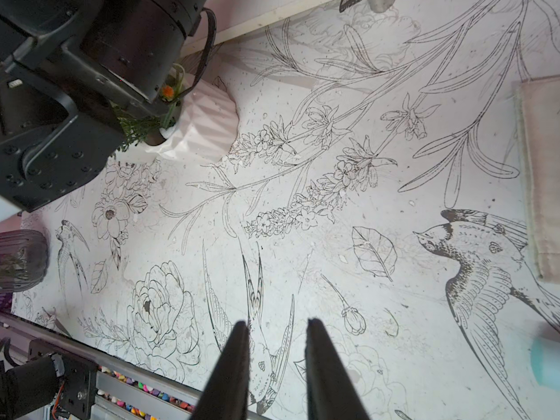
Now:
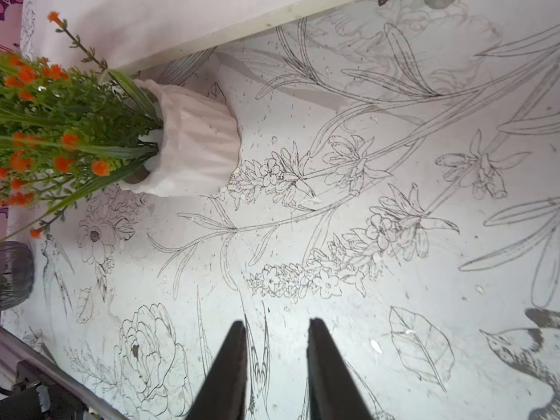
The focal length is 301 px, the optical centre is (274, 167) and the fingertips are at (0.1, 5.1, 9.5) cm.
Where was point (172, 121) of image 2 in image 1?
[188, 95]
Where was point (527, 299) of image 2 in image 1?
[441, 204]
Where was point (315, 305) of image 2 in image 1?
[298, 236]
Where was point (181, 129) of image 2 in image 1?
[195, 102]
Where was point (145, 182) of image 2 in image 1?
[164, 145]
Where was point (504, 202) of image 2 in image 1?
[425, 140]
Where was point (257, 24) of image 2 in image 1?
[252, 24]
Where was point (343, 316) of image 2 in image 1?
[319, 240]
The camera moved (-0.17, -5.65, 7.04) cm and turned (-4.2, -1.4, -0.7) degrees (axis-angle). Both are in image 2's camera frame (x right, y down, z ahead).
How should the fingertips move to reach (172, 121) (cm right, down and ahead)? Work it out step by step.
Match in image 1: (188, 95)
Lens distortion: small, but non-square pixels can throw off triangulation
Estimated depth ≈ 22.3 cm
Right of the camera ≈ -7.6 cm
Down from the camera ≈ -3.2 cm
From the fingertips = (right, down, depth) - fingertips = (-7.6, -3.2, 22.3) - (0.1, 5.1, 9.5) = (-7.7, -8.3, 12.8) cm
Between the fingers? no
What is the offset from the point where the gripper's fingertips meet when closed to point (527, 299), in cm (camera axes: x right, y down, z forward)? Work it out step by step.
Match in image 1: (441, 204)
Lens distortion: small
Without the rotation = (441, 204) rotated by (4.2, 1.4, 0.7) degrees = (449, 184)
Disparity in y = 184 - 299 = -115 px
Pixels from centre = 184 - 167 = 17 px
Depth = (focal length · move down - pixels from centre · move ahead) / disparity = (301 · (-5.65) - 17 · 7.04) / (-115) = (-1700.65 - 119.68) / (-115) = -1820.33 / (-115) = 15.8 cm
Right of the camera ≈ 13.3 cm
Down from the camera ≈ 6.5 cm
From the fingertips = (right, down, depth) - fingertips = (13.3, 6.5, 15.8) - (0.1, 5.1, 9.5) = (13.2, 1.4, 6.3) cm
Between the fingers? no
